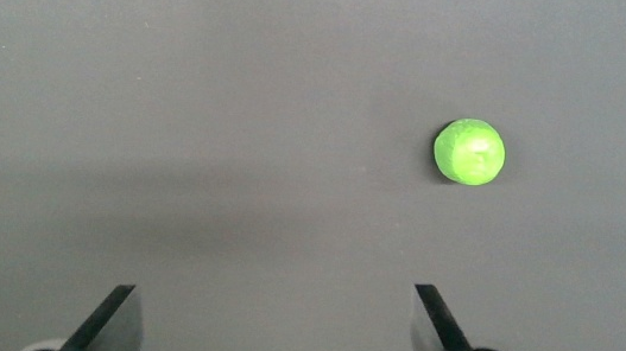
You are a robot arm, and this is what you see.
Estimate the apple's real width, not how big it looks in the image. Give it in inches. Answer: Around 3.1 inches.
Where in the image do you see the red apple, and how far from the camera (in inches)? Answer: No red apple in view.
